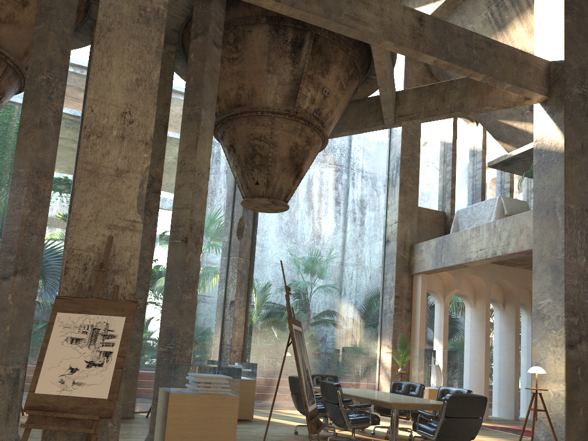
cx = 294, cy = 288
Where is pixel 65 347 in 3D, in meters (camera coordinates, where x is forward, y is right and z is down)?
(4.01, -1.82, 0.46)

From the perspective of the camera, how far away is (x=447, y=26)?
7618 millimetres

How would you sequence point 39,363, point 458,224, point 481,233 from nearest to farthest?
point 39,363
point 481,233
point 458,224

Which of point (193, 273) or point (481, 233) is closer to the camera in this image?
point (193, 273)

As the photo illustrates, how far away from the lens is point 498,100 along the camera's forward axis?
8.68 metres

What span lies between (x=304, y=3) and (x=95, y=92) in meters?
3.41

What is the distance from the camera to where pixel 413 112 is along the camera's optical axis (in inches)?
372

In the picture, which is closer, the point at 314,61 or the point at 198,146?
the point at 198,146

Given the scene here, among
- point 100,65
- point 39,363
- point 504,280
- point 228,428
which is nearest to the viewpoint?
point 39,363

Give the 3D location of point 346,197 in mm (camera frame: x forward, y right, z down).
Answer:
(55702, 5800, -10099)

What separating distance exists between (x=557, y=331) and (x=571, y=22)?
509cm

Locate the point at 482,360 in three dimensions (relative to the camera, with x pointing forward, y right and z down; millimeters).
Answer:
(12398, 4634, 1759)

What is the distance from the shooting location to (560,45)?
825 centimetres

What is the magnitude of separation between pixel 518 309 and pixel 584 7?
6940mm

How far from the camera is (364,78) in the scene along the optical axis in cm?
930

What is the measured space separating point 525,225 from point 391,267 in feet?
12.0

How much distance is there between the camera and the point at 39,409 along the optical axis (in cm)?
382

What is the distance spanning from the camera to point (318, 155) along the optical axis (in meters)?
53.7

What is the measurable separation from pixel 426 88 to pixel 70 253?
7.43 m

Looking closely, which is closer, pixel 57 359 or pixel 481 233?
pixel 57 359

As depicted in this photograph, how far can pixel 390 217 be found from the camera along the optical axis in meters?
12.4

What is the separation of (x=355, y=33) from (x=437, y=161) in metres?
55.3

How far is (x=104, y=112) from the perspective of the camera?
4719mm
